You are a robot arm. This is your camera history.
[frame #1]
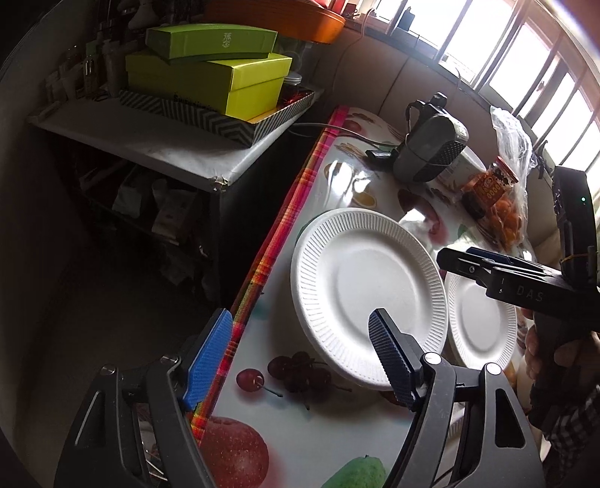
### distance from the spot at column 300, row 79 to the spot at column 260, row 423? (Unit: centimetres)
48.5 centimeters

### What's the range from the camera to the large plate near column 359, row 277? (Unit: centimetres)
20.3 centimeters

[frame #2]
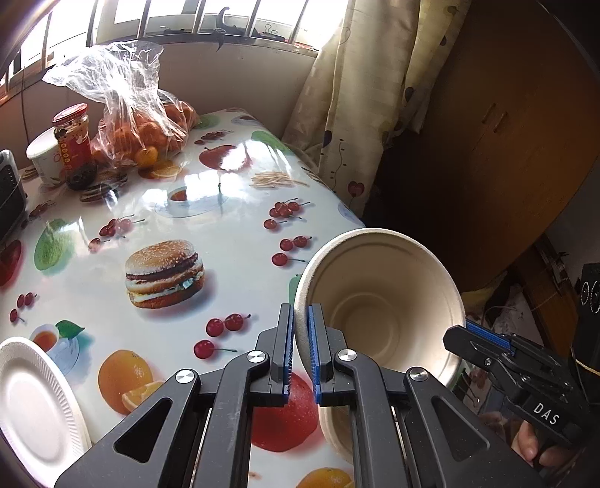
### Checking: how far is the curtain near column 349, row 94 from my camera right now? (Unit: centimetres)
41.8 centimeters

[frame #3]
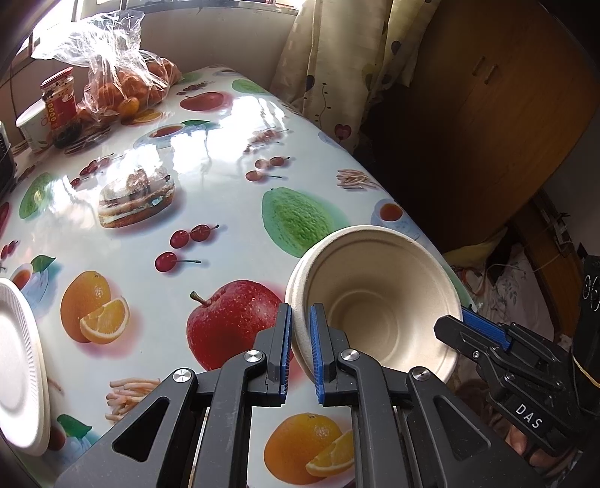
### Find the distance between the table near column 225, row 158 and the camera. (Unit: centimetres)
26.0 centimeters

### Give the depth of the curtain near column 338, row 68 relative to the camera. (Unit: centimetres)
39.5 centimeters

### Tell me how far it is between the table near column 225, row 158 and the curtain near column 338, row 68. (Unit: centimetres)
37.5 centimeters

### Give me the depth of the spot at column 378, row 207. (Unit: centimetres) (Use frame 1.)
27.4 centimeters

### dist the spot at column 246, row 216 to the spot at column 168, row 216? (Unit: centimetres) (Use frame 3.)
7.9 centimeters

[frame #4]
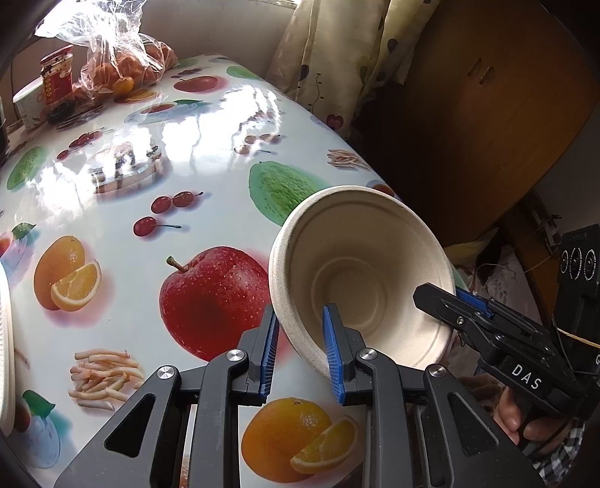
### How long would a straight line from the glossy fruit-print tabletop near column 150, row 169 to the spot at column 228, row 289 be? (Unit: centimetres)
15.0 centimeters

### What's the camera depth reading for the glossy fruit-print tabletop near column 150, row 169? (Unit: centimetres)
18.5 centimeters

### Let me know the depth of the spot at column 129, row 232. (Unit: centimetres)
14.8 centimeters

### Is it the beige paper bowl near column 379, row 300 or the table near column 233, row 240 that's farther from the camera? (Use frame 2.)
the table

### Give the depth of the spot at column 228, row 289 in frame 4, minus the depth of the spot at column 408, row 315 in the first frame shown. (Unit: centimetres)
-4.7 centimeters

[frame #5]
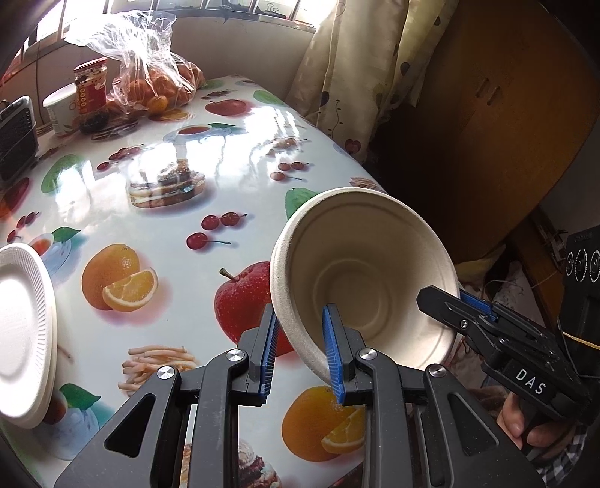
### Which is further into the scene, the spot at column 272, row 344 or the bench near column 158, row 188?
the bench near column 158, row 188

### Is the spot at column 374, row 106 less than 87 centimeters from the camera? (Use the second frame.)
yes

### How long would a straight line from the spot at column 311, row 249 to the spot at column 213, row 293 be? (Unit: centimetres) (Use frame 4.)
7.4 centimeters

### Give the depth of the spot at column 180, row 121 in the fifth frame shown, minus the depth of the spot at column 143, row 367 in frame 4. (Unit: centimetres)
20.1 centimeters

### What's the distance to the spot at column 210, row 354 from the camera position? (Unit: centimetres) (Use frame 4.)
12.9 centimeters

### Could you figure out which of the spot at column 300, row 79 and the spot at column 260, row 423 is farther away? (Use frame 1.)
the spot at column 300, row 79

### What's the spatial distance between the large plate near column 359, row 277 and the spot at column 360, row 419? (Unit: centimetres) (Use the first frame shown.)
12.5 centimeters

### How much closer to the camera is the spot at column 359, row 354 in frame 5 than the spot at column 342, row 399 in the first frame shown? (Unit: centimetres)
7.0 centimeters

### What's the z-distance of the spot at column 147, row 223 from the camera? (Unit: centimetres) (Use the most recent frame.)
19.2 centimeters

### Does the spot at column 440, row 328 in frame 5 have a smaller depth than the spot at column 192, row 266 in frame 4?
yes

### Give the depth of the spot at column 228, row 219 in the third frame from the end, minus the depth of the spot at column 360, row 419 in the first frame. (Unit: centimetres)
7.3 centimeters

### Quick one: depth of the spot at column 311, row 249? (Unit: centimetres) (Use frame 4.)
14.8 centimeters

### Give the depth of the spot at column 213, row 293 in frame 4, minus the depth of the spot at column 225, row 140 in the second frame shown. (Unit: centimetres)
-26.0 centimeters

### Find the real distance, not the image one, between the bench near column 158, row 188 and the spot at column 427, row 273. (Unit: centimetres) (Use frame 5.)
27.9 centimeters

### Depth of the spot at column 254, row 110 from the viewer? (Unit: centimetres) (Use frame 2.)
58.7 centimeters

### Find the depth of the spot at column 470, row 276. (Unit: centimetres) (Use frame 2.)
73.6 centimeters

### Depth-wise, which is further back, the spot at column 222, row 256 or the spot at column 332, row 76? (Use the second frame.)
the spot at column 332, row 76

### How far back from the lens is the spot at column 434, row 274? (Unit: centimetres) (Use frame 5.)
15.0 centimeters

